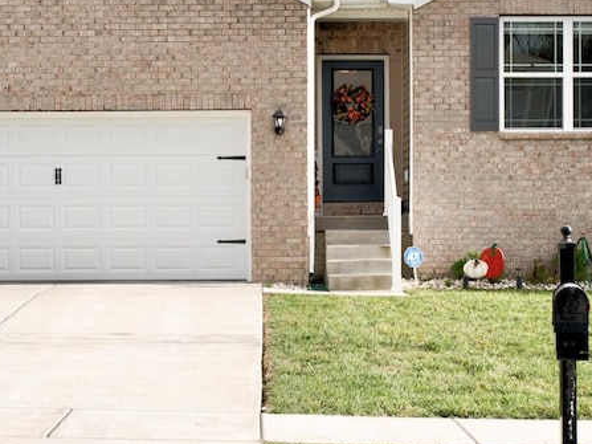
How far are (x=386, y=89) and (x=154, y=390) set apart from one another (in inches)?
384

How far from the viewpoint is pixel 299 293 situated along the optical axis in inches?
552

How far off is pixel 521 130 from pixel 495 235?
1575 millimetres

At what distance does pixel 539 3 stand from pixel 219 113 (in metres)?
5.09

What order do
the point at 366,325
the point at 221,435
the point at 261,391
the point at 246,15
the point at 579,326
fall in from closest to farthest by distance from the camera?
the point at 579,326 < the point at 221,435 < the point at 261,391 < the point at 366,325 < the point at 246,15

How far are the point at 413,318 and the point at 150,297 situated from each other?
335 cm

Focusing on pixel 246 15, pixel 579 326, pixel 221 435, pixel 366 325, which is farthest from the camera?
pixel 246 15

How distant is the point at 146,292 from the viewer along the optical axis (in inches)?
543

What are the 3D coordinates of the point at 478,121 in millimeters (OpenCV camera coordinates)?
(2656, -1462, 16137)

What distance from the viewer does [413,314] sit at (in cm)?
1228

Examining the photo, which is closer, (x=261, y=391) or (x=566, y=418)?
(x=566, y=418)

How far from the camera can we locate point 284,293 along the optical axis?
45.6ft

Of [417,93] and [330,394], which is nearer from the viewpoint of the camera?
[330,394]

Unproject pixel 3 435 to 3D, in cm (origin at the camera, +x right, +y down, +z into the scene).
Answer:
(-191, 139, 721)

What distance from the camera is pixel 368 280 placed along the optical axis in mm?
14574

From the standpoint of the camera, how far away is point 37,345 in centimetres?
1048

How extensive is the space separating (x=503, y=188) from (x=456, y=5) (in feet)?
9.03

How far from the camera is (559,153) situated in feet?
53.4

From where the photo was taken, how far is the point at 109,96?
14728 millimetres

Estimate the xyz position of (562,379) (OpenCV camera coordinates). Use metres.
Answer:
(1.36, 0.81, 5.66)

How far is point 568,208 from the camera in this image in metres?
16.3

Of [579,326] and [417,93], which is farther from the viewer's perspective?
[417,93]

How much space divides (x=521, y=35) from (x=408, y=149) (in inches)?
91.9
